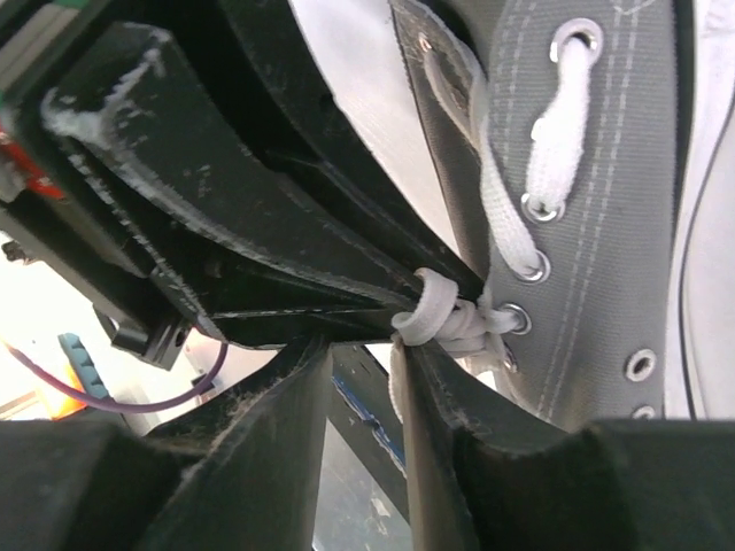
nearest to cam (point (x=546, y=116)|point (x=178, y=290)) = Point (x=546, y=116)
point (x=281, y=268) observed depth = 10.6 cm
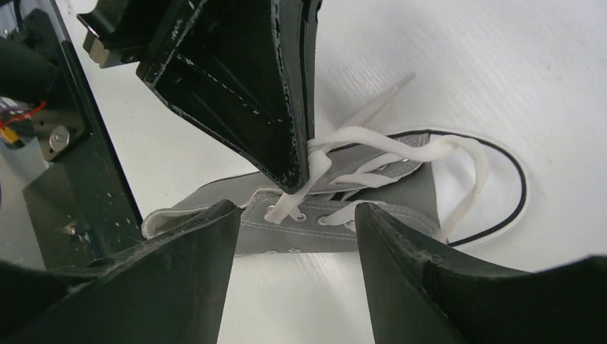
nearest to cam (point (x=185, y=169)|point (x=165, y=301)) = Point (x=165, y=301)
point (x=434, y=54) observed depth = 23.9 cm
